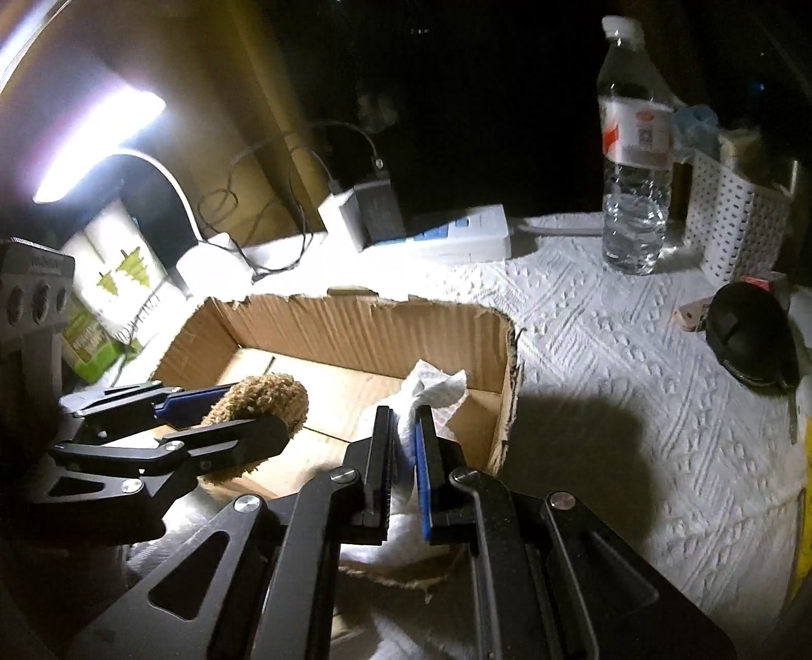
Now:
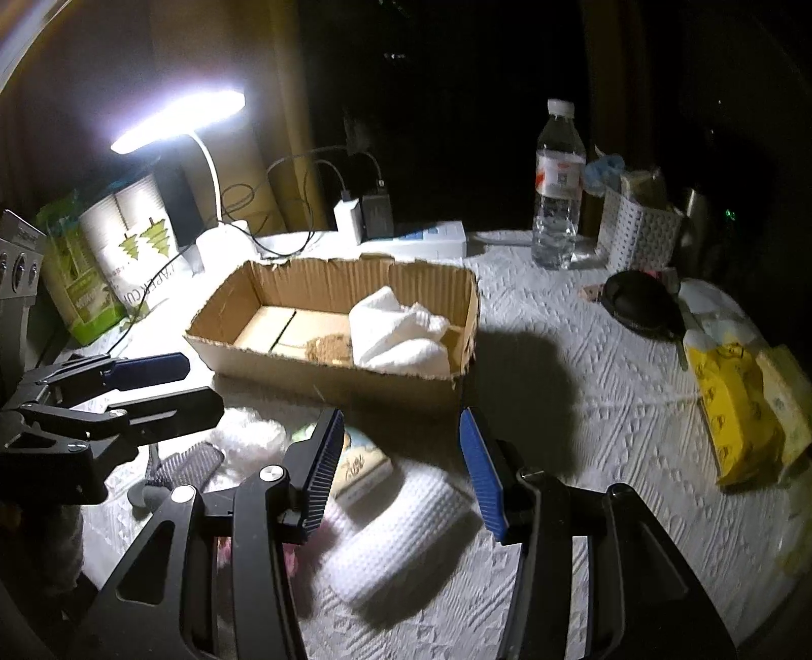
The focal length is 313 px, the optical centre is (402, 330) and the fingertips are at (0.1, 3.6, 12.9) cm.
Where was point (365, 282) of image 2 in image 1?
[344, 325]
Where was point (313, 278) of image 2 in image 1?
[281, 319]
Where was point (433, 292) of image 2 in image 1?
[446, 342]
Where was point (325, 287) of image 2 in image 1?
[297, 330]
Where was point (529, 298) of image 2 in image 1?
[604, 330]
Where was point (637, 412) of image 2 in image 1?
[731, 534]
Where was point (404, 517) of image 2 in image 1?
out of view
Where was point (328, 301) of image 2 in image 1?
[307, 347]
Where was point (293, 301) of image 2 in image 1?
[270, 343]
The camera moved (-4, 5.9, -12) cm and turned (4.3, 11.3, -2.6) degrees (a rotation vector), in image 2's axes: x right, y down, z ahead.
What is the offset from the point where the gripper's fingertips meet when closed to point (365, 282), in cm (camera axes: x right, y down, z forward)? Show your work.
In image 1: (344, 325)
Lens distortion: small
With the camera's turn undone = (344, 325) rotated by (-4.3, -11.3, 2.6) degrees = (276, 345)
Parallax in x = 276 − 365 = -89 px
Pixels from centre = 276 − 402 = -126 px
Depth = (focal length × move right − pixels from centre × move ahead) / parallax = (313 × (-4) − (-126) × (-12)) / (-89) = (-1252 − 1512) / (-89) = -2764 / (-89) = 31.1 cm
Right of the camera ≈ -3.7 cm
Down from the camera ≈ -4.9 cm
Offset = (right, down, depth) − fingertips = (-3.7, -4.9, 31.1) − (0.1, 3.6, 12.9) = (-3.8, -8.5, 18.2) cm
If I closed now, would that point be between the fingertips? no
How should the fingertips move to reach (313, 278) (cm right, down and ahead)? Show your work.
In image 1: (281, 319)
Lens distortion: small
With the camera's turn undone = (281, 319) rotated by (-4.3, -11.3, 2.6) degrees = (203, 335)
Parallax in x = 203 − 313 = -110 px
Pixels from centre = 203 − 402 = -199 px
Depth = (focal length × move right − pixels from centre × move ahead) / parallax = (313 × (-4) − (-199) × (-12)) / (-110) = (-1252 − 2388) / (-110) = -3640 / (-110) = 33.1 cm
Right of the camera ≈ -9.7 cm
Down from the camera ≈ -5.7 cm
Offset = (right, down, depth) − fingertips = (-9.7, -5.7, 33.1) − (0.1, 3.6, 12.9) = (-9.8, -9.3, 20.2) cm
If I closed now, would that point be between the fingertips? no
